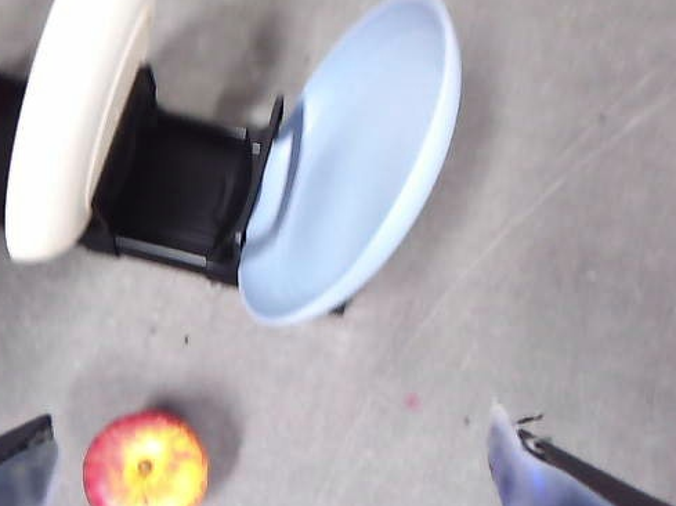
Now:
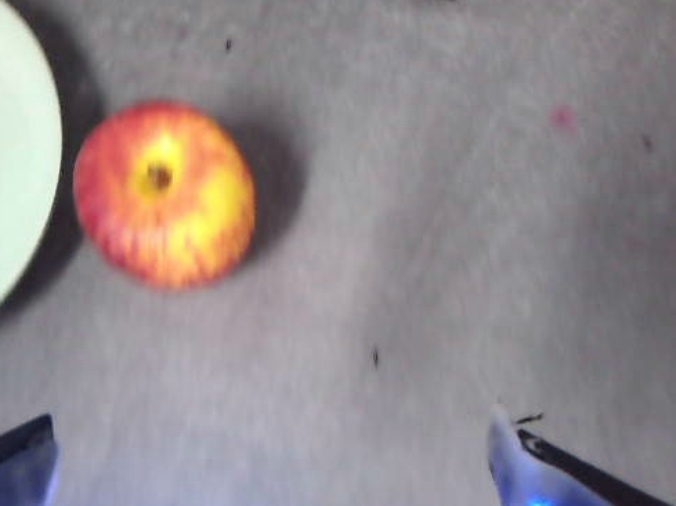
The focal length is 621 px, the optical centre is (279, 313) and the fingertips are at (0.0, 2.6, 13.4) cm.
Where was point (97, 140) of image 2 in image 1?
[102, 444]
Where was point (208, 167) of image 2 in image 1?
[179, 463]
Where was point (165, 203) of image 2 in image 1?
[150, 489]
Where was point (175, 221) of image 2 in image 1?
[157, 502]
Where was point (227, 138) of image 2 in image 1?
[192, 440]
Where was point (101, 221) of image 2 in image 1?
[105, 503]
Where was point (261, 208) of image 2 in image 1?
[211, 460]
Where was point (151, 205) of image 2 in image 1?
[140, 490]
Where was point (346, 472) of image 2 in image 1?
out of view
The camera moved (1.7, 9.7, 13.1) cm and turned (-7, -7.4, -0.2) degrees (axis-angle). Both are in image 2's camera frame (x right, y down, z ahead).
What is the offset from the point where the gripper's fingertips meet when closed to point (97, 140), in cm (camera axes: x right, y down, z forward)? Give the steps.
Match in image 1: (102, 444)
Lens distortion: small
With the camera's turn undone = (102, 444) rotated by (7, 7.4, 0.2) degrees = (188, 363)
Parallax in y = 363 − 140 = 223 px
Pixels from centre = 363 − 313 = 50 px
Depth = (focal length × move down − pixels from centre × move ahead) ÷ parallax = (621 × 9.7 − 50 × 13.1) ÷ 223 = (6023.7 − 655) ÷ 223 = 5368.7 ÷ 223 = 24.1 cm
Right of the camera = (x − centre x) × depth ÷ focal length = (97 − 279) × 24.1 ÷ 621 = -7.1 cm
Down from the camera = (y − centre y) × depth ÷ focal length = (140 − 313) × 24.1 ÷ 621 = -6.7 cm
Offset = (right, down, depth) − fingertips = (-7.1, -6.7, 24.1) − (0.0, 2.6, 13.4) = (-7.1, -9.3, 10.7) cm
Would the fingertips close on that exact spot? no
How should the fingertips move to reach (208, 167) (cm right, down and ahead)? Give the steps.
Match in image 1: (179, 463)
Lens distortion: small
With the camera's turn undone = (179, 463) rotated by (7, 7.4, 0.2) degrees = (261, 383)
Parallax in y = 383 − 167 = 216 px
Pixels from centre = 383 − 313 = 70 px
Depth = (focal length × move down − pixels from centre × move ahead) ÷ parallax = (621 × 9.7 − 70 × 13.1) ÷ 216 = (6023.7 − 917) ÷ 216 = 5106.7 ÷ 216 = 23.6 cm
Right of the camera = (x − centre x) × depth ÷ focal length = (208 − 279) × 23.6 ÷ 621 = -2.7 cm
Down from the camera = (y − centre y) × depth ÷ focal length = (167 − 313) × 23.6 ÷ 621 = -5.5 cm
Offset = (right, down, depth) − fingertips = (-2.7, -5.5, 23.6) − (0.0, 2.6, 13.4) = (-2.7, -8.1, 10.2) cm
Would the fingertips close on that exact spot? no
